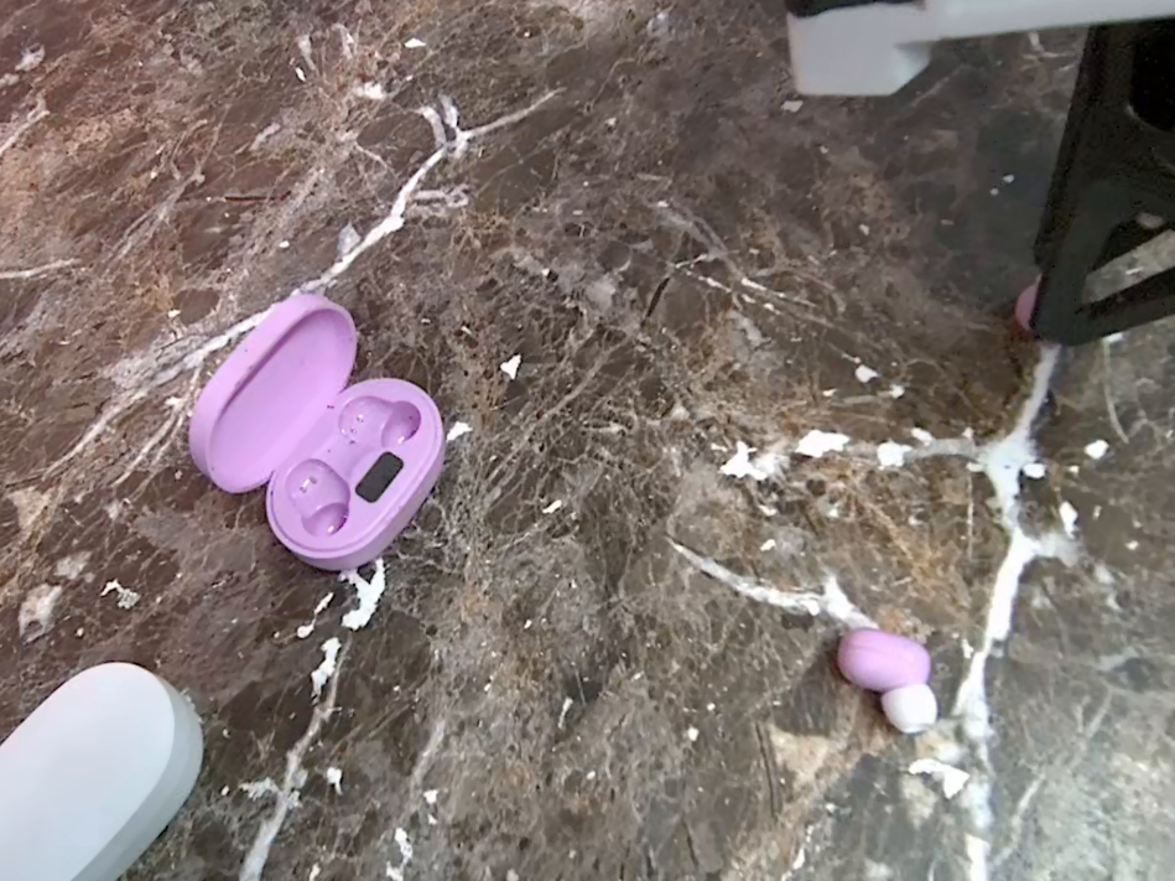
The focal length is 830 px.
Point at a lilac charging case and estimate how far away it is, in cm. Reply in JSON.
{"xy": [341, 444], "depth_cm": 24.9}
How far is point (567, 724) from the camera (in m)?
0.224
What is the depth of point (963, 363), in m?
0.259
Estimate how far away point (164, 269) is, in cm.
31.2
